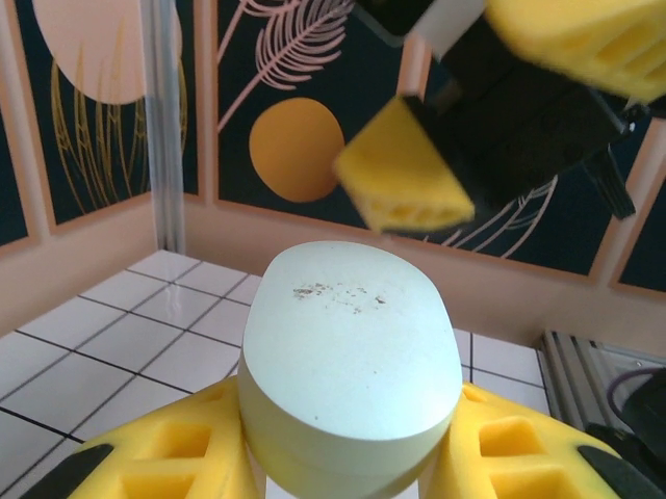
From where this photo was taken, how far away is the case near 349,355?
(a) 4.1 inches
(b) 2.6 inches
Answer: b
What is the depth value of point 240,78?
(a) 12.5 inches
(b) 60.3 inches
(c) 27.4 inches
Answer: c
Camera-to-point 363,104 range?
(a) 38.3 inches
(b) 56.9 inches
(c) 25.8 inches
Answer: c
